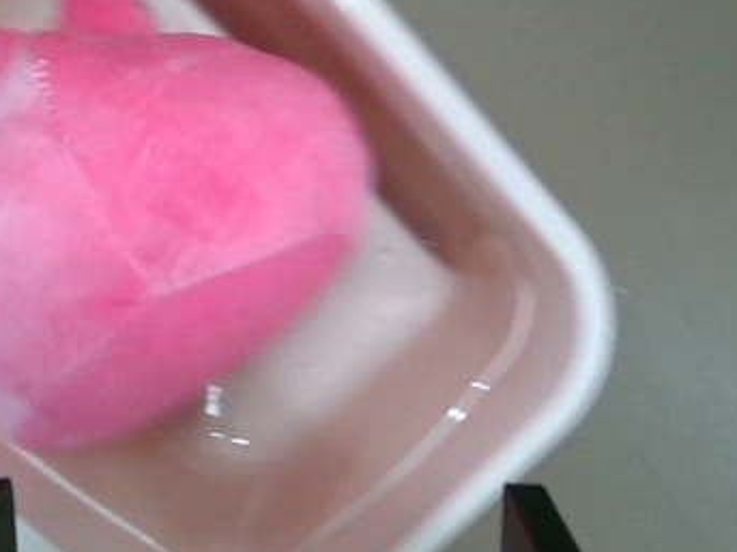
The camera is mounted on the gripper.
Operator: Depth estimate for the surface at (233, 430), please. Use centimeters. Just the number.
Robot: 46.4
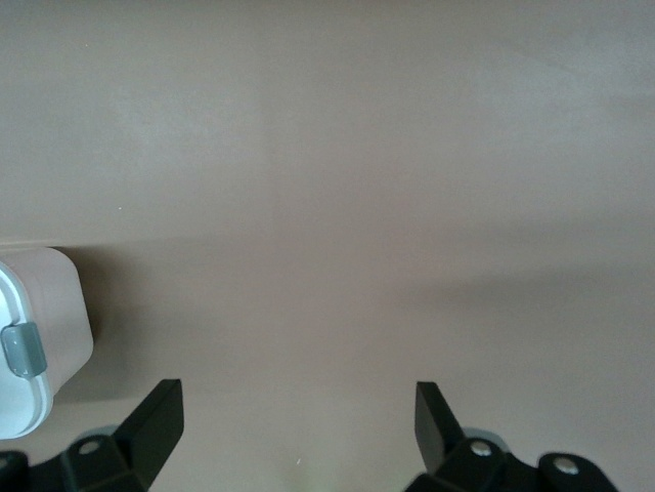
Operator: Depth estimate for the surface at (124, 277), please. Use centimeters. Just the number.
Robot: 59.7
